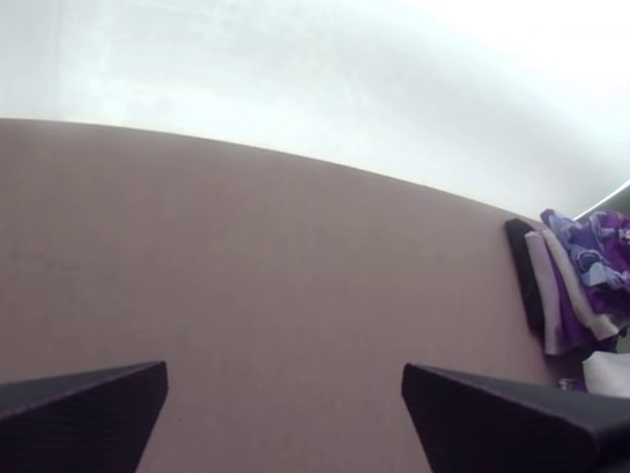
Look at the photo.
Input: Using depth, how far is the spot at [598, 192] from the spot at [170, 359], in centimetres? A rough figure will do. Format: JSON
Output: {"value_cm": 112}
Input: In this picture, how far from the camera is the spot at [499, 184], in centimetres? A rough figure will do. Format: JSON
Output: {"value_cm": 77}
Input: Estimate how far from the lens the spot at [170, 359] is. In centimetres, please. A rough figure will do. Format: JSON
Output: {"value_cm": 25}
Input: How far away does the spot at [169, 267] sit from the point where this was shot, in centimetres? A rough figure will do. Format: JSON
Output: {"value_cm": 29}
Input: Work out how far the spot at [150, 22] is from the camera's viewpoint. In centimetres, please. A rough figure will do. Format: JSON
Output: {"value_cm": 36}
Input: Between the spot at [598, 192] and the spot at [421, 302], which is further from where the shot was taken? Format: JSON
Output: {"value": "spot at [598, 192]"}
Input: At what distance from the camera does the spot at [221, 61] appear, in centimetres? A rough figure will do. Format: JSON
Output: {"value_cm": 43}
